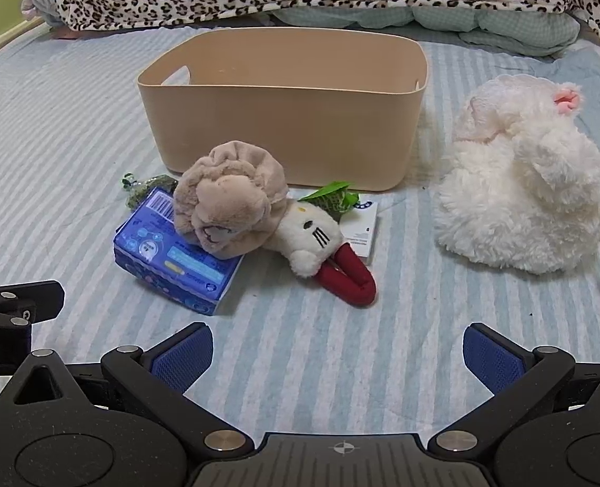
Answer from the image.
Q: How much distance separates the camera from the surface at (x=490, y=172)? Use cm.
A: 31.6 cm, roughly.
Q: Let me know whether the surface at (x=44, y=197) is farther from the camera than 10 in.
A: yes
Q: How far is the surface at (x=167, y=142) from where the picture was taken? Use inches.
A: I'd say 15.6 in.
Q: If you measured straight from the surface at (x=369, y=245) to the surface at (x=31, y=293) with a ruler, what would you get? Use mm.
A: Just about 258 mm.
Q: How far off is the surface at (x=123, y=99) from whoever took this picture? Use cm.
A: About 56.1 cm from the camera.
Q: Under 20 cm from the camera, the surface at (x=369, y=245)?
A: no
